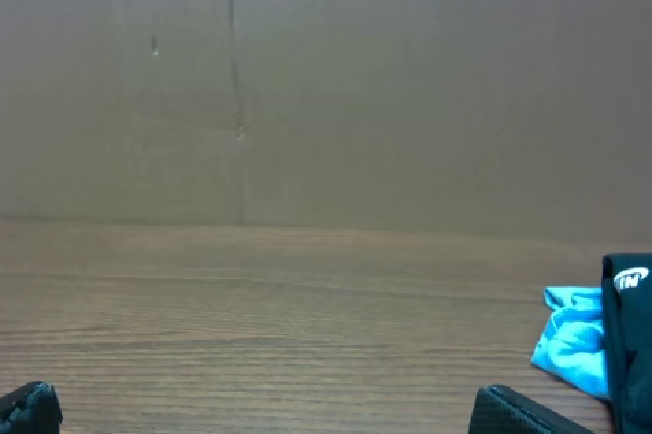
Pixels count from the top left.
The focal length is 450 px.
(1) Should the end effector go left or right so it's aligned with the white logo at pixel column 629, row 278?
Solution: Going by the photo, right.
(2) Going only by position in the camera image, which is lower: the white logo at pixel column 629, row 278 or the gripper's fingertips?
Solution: In the camera image, the gripper's fingertips appear lower than the white logo at pixel column 629, row 278.
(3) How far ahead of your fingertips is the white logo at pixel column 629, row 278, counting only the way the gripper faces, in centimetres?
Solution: About 23.9cm along the axis.
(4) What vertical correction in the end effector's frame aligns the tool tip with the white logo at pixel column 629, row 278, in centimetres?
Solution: It's 9.9cm down in the gripper's frame.
